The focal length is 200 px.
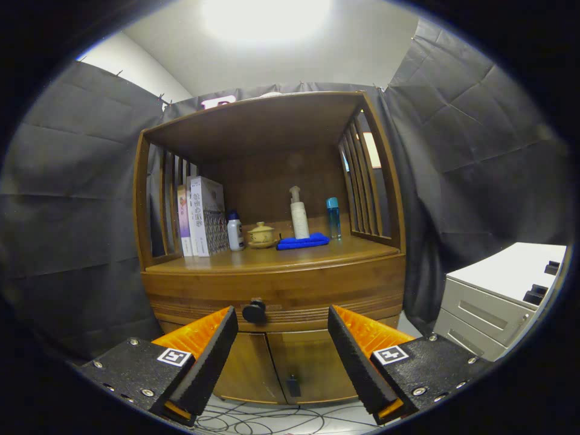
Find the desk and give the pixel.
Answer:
(276, 257)

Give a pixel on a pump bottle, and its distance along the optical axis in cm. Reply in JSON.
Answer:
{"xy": [300, 214], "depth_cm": 59.7}

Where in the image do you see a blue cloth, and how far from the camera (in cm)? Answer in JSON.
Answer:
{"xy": [302, 242], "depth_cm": 50.1}

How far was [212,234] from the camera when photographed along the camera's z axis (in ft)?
1.76

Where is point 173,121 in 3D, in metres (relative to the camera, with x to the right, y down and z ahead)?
(-0.271, -0.268, 0.357)

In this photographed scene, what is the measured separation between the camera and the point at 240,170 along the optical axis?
0.72 meters

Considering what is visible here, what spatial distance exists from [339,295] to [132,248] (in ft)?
3.45

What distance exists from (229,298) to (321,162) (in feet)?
1.96

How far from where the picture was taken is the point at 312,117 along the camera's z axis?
17.52 inches

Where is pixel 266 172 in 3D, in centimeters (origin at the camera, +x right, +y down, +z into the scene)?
(-8.5, -19.1, 71.1)

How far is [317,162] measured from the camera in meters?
0.70

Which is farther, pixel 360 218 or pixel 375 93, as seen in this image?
pixel 375 93

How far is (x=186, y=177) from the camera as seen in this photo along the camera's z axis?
0.54 meters

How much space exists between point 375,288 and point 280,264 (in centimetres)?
17.6

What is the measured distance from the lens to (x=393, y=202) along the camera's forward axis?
31.6 centimetres

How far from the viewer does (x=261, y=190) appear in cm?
70.7

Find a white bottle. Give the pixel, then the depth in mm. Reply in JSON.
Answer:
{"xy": [235, 232], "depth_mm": 560}

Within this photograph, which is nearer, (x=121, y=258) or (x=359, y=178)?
(x=359, y=178)

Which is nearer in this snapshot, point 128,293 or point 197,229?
point 197,229

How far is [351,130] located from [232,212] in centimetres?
44.4

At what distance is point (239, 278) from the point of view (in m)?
0.31

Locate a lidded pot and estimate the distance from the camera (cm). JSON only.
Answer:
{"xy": [261, 234], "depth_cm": 55.6}

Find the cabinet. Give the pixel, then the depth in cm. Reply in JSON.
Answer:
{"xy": [276, 338], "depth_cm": 30.6}
